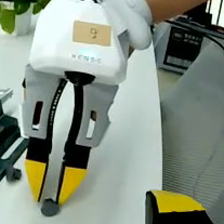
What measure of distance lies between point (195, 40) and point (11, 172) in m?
2.83

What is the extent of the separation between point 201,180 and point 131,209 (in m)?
0.10

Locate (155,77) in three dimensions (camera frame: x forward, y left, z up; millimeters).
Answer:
(633, -124, 94)

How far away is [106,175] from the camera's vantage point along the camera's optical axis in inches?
11.12

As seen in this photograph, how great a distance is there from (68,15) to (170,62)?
2.89 m

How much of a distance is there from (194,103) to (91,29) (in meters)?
0.29

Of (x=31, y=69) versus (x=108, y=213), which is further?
(x=108, y=213)

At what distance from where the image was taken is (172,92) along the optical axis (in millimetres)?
472

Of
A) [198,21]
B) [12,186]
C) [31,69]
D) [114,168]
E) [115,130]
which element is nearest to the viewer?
[31,69]

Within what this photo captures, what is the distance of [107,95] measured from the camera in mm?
208

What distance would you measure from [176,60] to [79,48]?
2.90m

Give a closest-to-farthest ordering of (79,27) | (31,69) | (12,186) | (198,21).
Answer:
(79,27) < (31,69) < (12,186) < (198,21)

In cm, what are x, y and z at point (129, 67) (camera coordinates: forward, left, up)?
(65.7, -5.3, 12.7)

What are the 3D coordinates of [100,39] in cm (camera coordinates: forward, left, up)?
(14.0, 0.6, 4.5)

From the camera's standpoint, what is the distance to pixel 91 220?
0.22 metres

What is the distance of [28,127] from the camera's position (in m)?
0.20

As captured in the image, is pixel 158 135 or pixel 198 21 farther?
pixel 198 21

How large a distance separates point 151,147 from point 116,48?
0.24m

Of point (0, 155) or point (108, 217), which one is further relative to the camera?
point (0, 155)

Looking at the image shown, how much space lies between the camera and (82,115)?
205 mm

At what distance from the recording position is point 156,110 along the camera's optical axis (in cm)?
46.2

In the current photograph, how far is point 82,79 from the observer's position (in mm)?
156

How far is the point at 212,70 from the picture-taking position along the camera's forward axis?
14.91 inches
